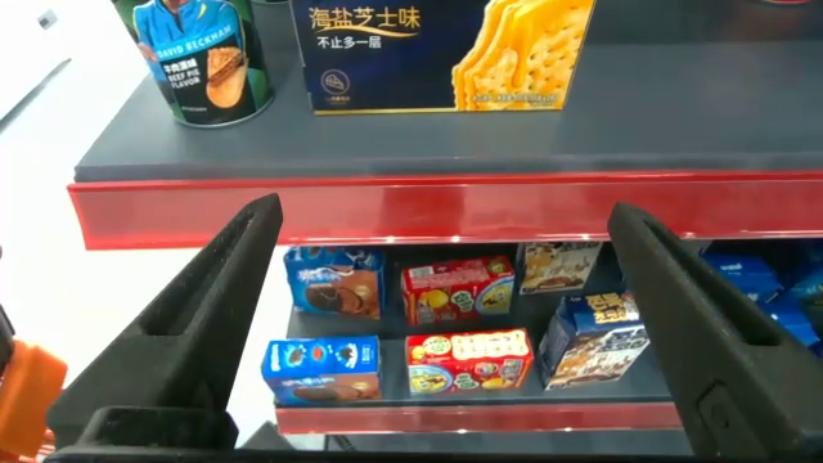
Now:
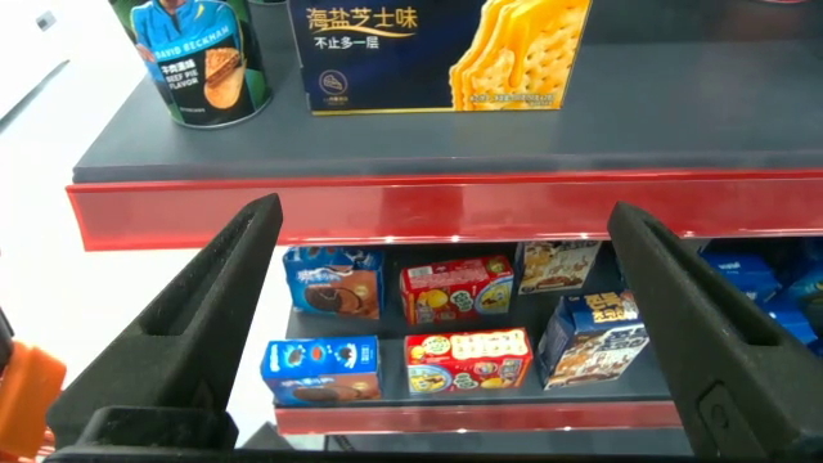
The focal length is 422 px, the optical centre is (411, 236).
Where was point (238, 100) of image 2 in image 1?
[240, 100]
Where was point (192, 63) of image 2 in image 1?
[194, 62]
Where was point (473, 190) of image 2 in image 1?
[475, 191]
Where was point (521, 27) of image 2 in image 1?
[524, 27]
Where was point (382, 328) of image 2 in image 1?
[383, 328]
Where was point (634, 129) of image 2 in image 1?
[637, 129]
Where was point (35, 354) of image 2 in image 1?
[36, 353]
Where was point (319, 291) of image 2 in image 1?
[320, 290]
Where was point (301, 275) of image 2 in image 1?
[302, 275]
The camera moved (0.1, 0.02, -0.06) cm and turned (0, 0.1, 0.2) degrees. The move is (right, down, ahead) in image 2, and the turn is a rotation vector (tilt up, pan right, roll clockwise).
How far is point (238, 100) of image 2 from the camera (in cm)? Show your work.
In image 1: (240, 100)
Lens distortion: small
Corrected for the turn = (240, 100) rotated by (0, -0.1, -0.2) degrees = (239, 101)
Parallax in x = 239 - 238 = 1 px, too small to triangulate
Estimated depth ≈ 27.4 cm
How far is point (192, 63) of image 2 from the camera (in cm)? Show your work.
In image 1: (194, 62)
Lens distortion: small
Corrected for the turn = (194, 62) rotated by (0, -0.1, -0.2) degrees = (192, 63)
Parallax in x = 192 - 192 = 0 px, too small to triangulate
Estimated depth ≈ 24.7 cm
